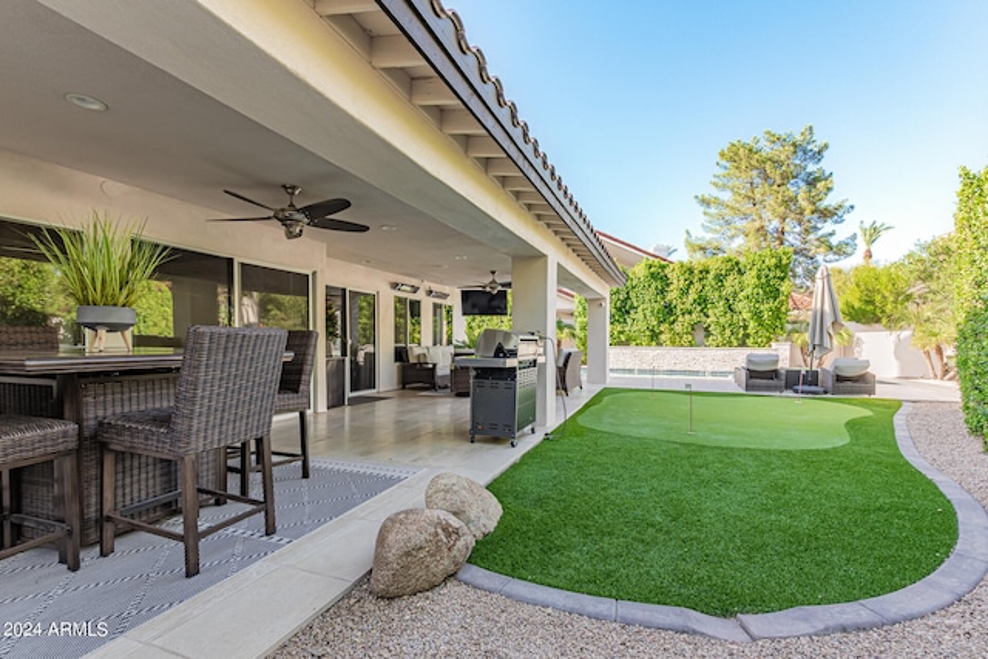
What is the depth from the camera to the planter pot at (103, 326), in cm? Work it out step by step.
Edges: (76, 322), (136, 322)
Actual size across the view: about 32.8 cm
Apparent size = 136 - 76 = 60 px
Focal length: about 470 px
Depth = focal length * actual size / apparent size = 470 * 32.8 / 60 = 256.9 cm
